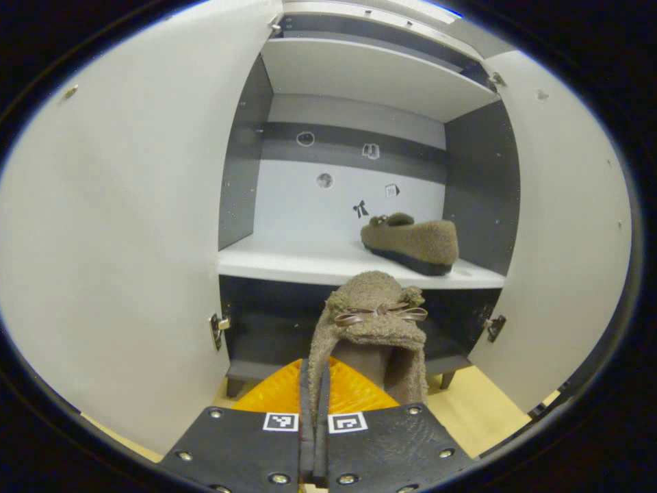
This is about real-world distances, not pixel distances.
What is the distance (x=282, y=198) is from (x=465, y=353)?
62.3cm

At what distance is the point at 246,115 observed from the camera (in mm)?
306

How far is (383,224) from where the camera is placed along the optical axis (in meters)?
0.385

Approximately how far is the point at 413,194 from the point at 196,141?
1.648 ft

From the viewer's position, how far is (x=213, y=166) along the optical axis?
0.729 feet

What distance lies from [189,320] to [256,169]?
0.397 meters

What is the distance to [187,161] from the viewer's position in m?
0.166

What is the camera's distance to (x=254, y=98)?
1.053ft

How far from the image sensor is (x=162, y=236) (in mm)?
147

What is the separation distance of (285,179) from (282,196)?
0.156ft

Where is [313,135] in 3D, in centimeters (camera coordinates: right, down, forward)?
(-3.2, -30.9, 47.5)

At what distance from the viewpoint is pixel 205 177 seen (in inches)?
8.18

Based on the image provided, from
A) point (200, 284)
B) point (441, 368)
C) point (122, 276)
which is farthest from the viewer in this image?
point (441, 368)

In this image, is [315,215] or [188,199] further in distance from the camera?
[315,215]

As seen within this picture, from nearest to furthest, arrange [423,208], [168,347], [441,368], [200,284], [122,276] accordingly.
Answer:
[122,276], [168,347], [200,284], [441,368], [423,208]

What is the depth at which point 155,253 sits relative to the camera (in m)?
0.139

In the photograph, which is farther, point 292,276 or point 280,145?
point 280,145

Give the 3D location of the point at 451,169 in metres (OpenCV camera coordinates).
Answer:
(0.351, -0.245, 0.514)

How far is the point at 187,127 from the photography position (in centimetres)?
14.5

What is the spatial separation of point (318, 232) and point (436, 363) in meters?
0.442

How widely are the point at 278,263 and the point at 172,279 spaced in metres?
0.148

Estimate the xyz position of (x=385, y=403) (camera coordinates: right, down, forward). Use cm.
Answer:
(3.1, 8.9, 8.1)
